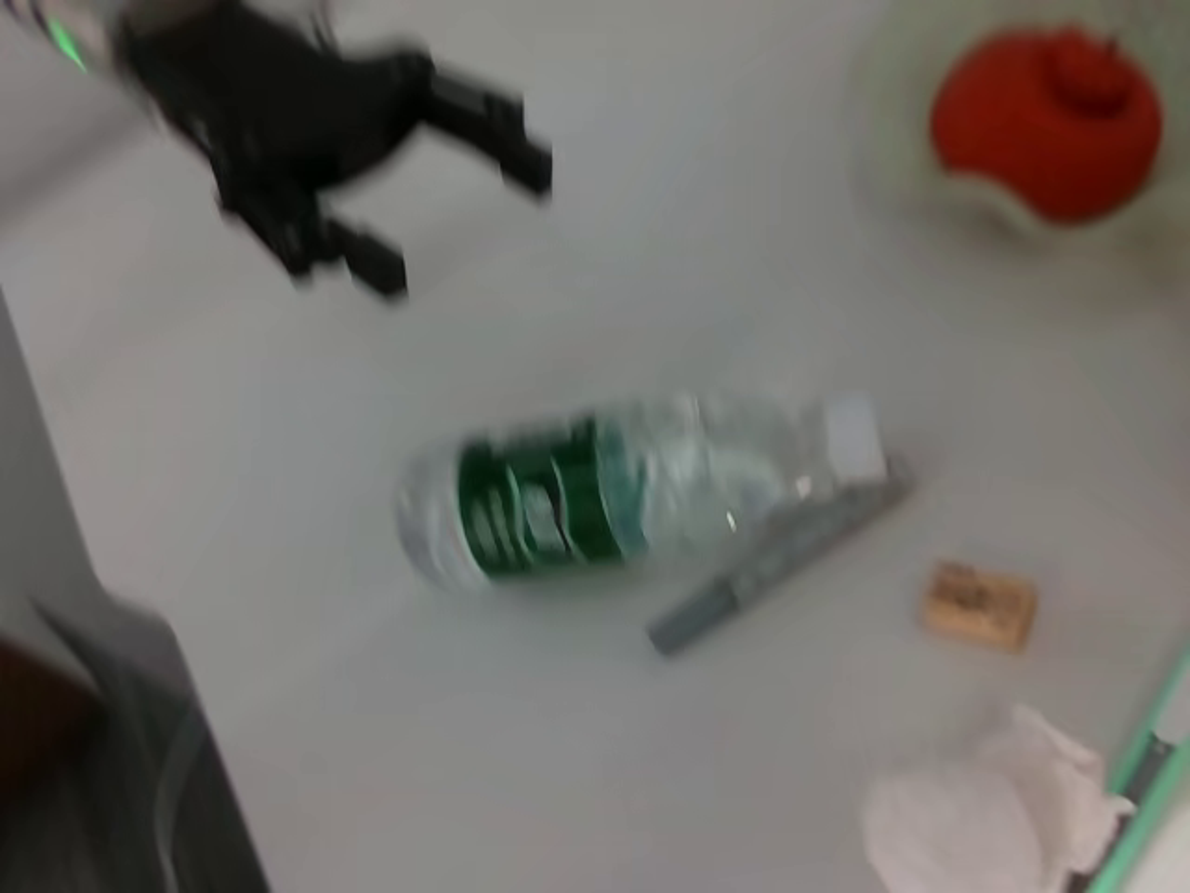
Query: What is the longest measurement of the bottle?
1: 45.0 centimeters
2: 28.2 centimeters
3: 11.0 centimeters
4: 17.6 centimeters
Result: 4: 17.6 centimeters
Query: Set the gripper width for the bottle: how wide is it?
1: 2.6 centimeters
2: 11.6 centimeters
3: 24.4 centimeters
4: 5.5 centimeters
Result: 4: 5.5 centimeters
